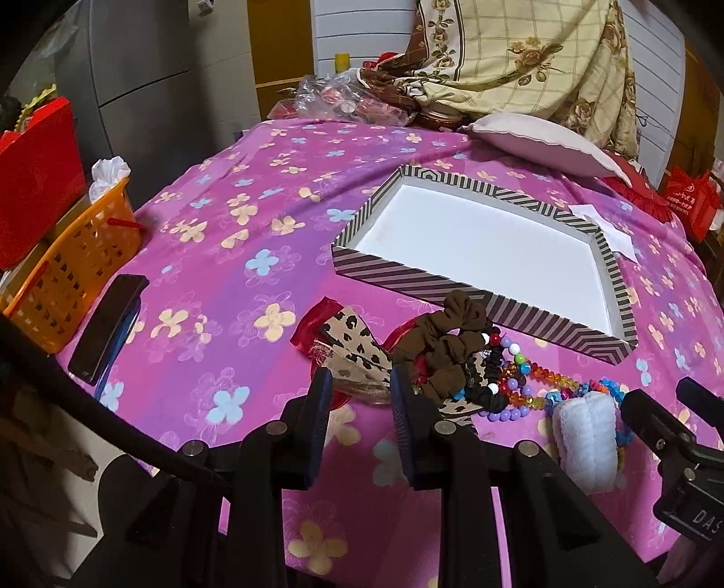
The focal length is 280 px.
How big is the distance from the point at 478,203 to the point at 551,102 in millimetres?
690

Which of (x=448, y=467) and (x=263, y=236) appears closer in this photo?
(x=448, y=467)

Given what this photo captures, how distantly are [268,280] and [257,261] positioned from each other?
3.8 centimetres

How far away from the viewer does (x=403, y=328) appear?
208 mm

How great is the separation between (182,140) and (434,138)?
44.13 inches

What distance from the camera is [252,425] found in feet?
0.60

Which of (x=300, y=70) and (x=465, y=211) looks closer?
(x=465, y=211)

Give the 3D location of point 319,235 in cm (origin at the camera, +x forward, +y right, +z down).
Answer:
(32.8, -5.3, -8.2)

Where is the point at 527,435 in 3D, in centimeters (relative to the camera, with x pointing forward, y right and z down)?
(17.1, 12.9, 10.2)

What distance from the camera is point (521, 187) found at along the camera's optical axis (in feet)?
1.44

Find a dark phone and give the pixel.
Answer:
[109, 326]

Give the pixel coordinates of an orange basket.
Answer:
(68,276)

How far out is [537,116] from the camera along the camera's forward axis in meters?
0.61

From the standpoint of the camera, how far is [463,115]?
2.353 feet

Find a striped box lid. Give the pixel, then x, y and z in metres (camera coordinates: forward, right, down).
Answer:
[507,312], at (0.220, 0.126, 0.007)

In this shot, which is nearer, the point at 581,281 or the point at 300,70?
the point at 581,281

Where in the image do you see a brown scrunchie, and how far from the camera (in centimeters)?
[453,339], 17.2 centimeters

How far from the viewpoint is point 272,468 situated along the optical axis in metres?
0.06

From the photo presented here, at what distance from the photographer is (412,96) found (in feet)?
2.37

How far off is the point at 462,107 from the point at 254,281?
2.756ft

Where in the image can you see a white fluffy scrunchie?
(586, 439)

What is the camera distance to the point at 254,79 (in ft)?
3.34
